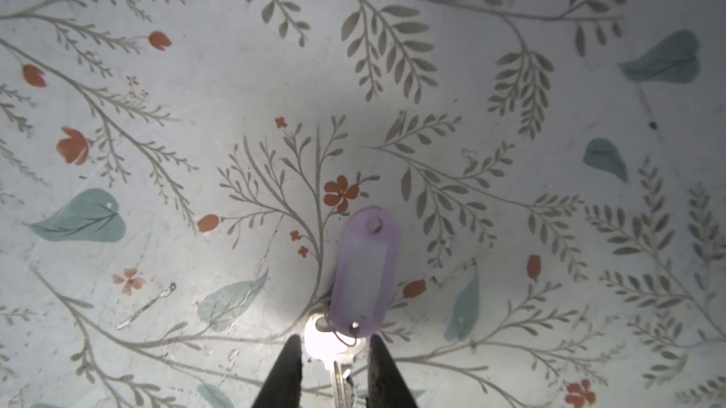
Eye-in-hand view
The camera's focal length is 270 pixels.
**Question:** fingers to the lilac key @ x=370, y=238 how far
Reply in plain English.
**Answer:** Right now, the lilac key @ x=370, y=238 is 3.9 centimeters from the gripper tips.

